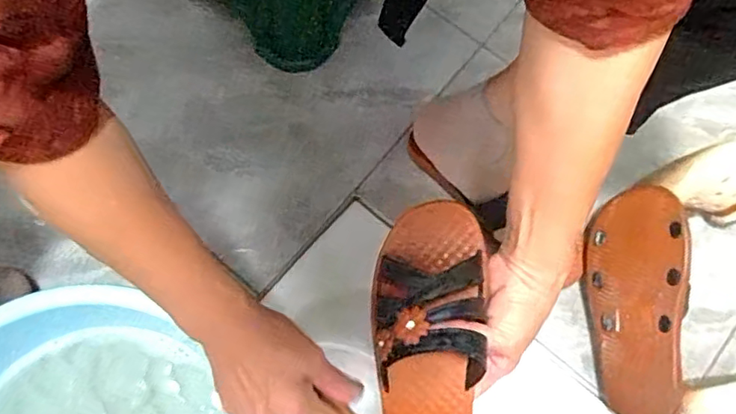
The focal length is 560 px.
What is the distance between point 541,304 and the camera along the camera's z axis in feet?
1.423

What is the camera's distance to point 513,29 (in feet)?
2.356

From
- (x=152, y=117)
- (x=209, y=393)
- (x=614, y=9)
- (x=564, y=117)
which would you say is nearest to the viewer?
(x=614, y=9)

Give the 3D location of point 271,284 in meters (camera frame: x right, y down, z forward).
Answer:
(-0.104, 0.083, 0.593)

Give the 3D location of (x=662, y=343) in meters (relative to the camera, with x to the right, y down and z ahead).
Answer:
(0.274, 0.129, 0.559)

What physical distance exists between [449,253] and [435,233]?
19 millimetres

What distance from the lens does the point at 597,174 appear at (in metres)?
0.388

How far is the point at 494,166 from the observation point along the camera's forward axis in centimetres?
58.9

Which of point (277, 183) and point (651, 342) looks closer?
point (651, 342)

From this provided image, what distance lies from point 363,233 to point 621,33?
363 millimetres

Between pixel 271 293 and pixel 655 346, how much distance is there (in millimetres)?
375

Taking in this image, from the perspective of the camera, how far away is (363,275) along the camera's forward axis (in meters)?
0.639

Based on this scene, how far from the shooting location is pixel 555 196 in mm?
404

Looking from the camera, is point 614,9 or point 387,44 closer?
point 614,9

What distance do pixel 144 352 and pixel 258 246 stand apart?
0.164 meters

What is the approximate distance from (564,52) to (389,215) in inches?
12.38

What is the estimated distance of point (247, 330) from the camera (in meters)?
0.372

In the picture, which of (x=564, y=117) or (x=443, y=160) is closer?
(x=564, y=117)

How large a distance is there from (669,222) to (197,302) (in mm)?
461

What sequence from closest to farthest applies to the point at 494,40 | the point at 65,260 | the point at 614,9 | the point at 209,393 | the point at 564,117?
the point at 614,9 < the point at 564,117 < the point at 209,393 < the point at 65,260 < the point at 494,40

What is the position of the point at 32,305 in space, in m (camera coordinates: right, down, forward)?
(-0.292, 0.086, 0.458)

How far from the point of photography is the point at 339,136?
26.07 inches

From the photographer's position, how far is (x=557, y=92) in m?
0.367
